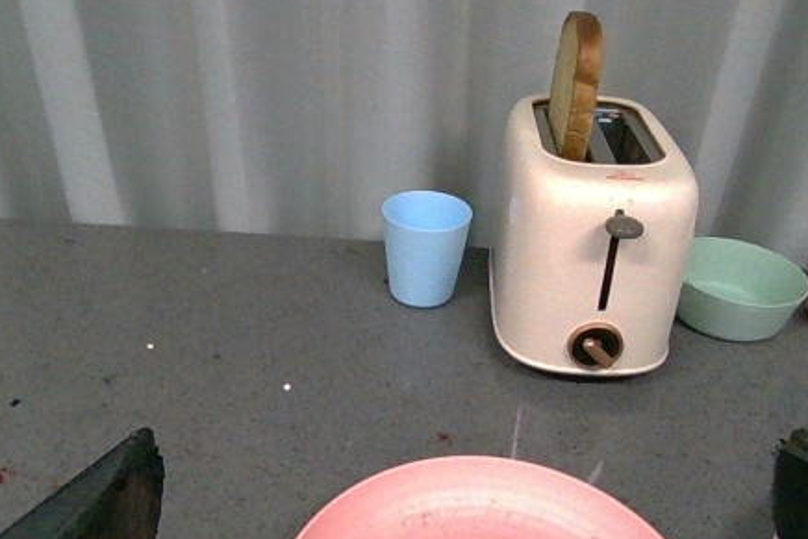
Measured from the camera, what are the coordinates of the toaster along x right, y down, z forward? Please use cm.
(13.5, -2.5, 51.2)

